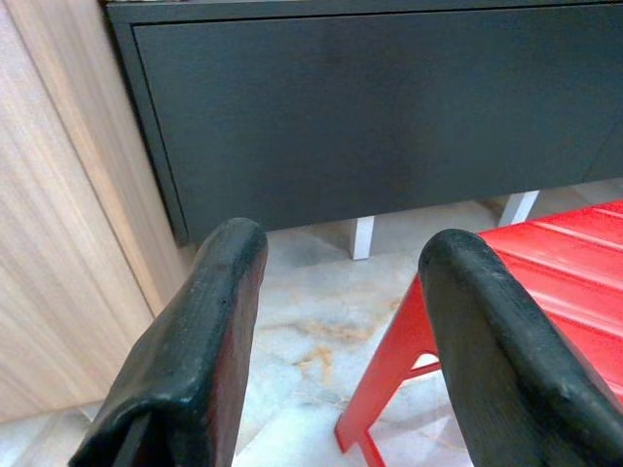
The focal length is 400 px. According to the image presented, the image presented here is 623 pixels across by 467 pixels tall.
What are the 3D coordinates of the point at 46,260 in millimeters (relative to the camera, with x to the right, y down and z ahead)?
(-256, 23, 378)

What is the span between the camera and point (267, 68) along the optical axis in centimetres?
46.9

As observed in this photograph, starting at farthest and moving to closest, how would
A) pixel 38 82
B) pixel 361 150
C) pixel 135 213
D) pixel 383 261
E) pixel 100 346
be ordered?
pixel 383 261 → pixel 361 150 → pixel 100 346 → pixel 135 213 → pixel 38 82

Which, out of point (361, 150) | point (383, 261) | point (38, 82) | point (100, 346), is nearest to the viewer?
point (38, 82)

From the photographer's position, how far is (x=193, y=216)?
59.3 centimetres

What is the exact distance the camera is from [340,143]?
567mm

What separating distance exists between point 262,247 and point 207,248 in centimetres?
1.7

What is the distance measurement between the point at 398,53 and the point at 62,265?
45.3 cm

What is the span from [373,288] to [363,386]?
381 mm

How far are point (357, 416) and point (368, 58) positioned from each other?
1.514 ft

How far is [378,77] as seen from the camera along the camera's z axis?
0.510m

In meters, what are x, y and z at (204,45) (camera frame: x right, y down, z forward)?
(-0.120, -0.213, 0.436)

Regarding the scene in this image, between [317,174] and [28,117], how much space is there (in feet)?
1.238

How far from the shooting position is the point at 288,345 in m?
0.745

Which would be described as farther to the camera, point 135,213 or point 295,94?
point 295,94

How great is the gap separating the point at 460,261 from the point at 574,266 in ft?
0.875

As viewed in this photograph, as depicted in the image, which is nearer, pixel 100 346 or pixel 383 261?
pixel 100 346

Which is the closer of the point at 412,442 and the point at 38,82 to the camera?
the point at 38,82

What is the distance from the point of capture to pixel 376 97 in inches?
20.85

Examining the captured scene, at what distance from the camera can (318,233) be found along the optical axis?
3.184 ft

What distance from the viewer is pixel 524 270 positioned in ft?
0.947

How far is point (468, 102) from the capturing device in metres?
0.568

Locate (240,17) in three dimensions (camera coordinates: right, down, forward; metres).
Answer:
(-0.078, -0.238, 0.426)
